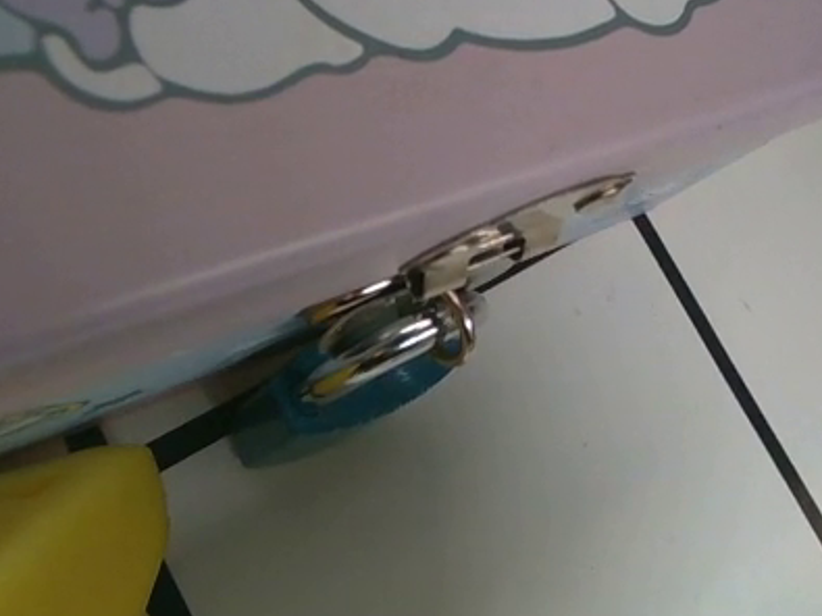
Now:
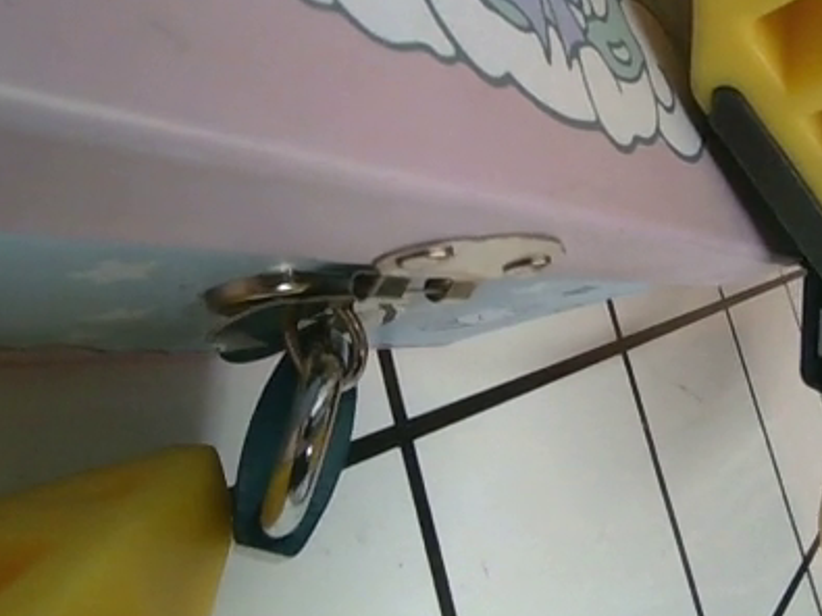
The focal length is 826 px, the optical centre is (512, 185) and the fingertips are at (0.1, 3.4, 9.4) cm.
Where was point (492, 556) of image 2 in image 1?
[752, 294]
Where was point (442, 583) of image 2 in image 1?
[705, 329]
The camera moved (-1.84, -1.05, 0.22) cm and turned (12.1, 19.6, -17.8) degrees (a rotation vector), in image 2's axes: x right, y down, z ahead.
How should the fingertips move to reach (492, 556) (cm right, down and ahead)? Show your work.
Match in image 1: (752, 294)
Lens distortion: small
Without the rotation = (752, 294) rotated by (-12.1, -19.6, 17.8) degrees = (398, 499)
Shift in x = 398 - 492 = -94 px
Pixels from centre = 398 - 512 = -114 px
Depth = (focal length * move right - pixels from centre * move ahead) / shift = (826 * (-1.84) - (-114) * 0.22) / (-94) = (-1519.84 - (-25.08)) / (-94) = -1494.76 / (-94) = 15.9 cm
Right of the camera = (x - centre x) * depth / focal length = (492 - 512) * 15.9 / 826 = -0.4 cm
Down from the camera = (y - centre y) * depth / focal length = (556 - 185) * 15.9 / 826 = 7.1 cm
Offset = (right, down, depth) - fingertips = (-0.4, 7.1, 15.9) - (0.1, 3.4, 9.4) = (-0.5, 3.7, 6.5) cm
Between the fingers? no
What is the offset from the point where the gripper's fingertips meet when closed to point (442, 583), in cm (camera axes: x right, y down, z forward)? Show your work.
Match in image 1: (705, 329)
Lens distortion: small
Without the rotation = (705, 329) rotated by (-12.1, -19.6, 17.8) degrees = (341, 526)
Shift in x = 341 - 442 = -101 px
Pixels from centre = 341 - 512 = -171 px
Depth = (focal length * move right - pixels from centre * move ahead) / shift = (826 * (-1.84) - (-171) * 0.22) / (-101) = (-1519.84 - (-37.62)) / (-101) = -1482.22 / (-101) = 14.7 cm
Right of the camera = (x - centre x) * depth / focal length = (442 - 512) * 14.7 / 826 = -1.2 cm
Down from the camera = (y - centre y) * depth / focal length = (583 - 185) * 14.7 / 826 = 7.1 cm
Offset = (right, down, depth) - fingertips = (-1.2, 7.1, 14.7) - (0.1, 3.4, 9.4) = (-1.3, 3.7, 5.3) cm
Between the fingers? no
